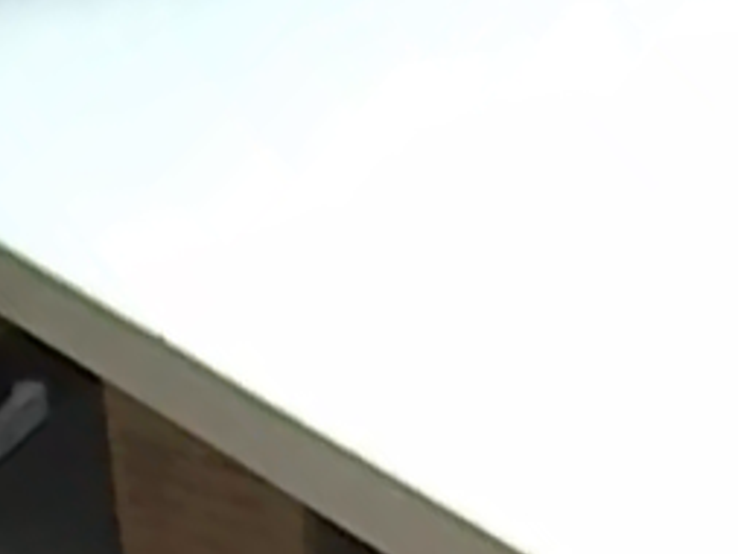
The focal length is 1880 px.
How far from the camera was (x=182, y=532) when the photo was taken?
71.3cm

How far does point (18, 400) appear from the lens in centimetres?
92.5

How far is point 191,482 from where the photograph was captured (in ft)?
2.277

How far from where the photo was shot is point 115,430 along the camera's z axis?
2.305ft

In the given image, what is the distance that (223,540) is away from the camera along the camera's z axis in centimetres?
69.9

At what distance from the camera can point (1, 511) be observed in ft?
2.845

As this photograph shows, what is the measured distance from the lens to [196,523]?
0.704 m
